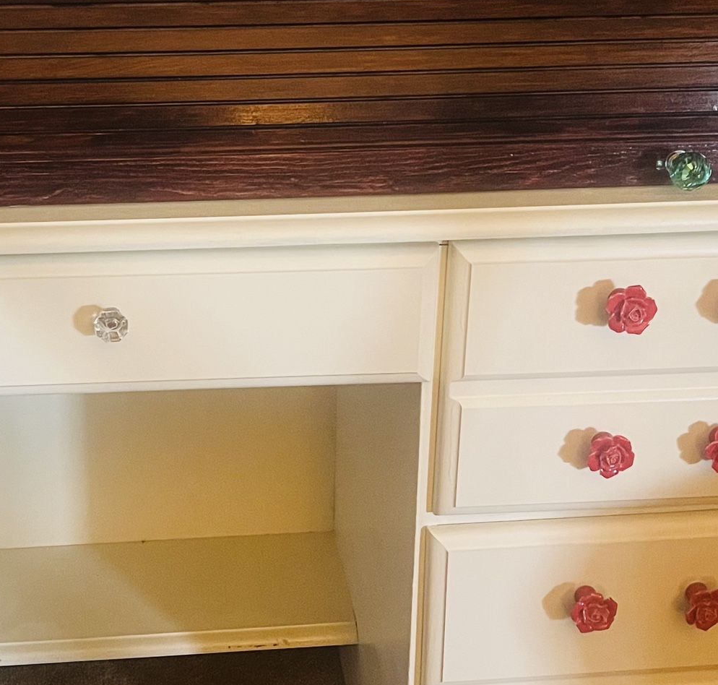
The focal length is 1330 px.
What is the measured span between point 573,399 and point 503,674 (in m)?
0.31

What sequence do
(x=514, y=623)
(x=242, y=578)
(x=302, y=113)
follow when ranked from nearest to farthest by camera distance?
(x=302, y=113)
(x=514, y=623)
(x=242, y=578)

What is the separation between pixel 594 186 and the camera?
1183 mm

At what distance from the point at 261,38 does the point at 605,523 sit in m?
0.57

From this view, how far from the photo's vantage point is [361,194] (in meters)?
1.15

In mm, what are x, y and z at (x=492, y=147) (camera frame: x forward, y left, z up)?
(1159, -114, 168)

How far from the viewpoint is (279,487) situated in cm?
184

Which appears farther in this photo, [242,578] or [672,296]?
[242,578]

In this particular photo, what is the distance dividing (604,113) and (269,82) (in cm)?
29

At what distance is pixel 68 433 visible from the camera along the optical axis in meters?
1.76

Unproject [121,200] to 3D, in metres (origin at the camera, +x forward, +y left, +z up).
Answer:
(1.12, 0.20, 0.12)

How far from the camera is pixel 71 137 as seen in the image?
111 centimetres

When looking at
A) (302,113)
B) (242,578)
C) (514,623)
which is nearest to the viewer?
(302,113)

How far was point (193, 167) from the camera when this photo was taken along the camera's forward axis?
1125 mm

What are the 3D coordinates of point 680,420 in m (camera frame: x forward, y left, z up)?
(1.27, -0.30, -0.07)

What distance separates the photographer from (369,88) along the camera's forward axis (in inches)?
44.7

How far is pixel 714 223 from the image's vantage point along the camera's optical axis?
116 centimetres

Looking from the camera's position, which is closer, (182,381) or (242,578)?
(182,381)

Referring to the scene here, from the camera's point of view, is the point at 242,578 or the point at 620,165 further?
the point at 242,578

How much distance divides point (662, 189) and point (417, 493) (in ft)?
1.17

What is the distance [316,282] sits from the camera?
1.16 metres

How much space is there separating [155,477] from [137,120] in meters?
0.79

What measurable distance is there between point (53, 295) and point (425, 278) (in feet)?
1.06
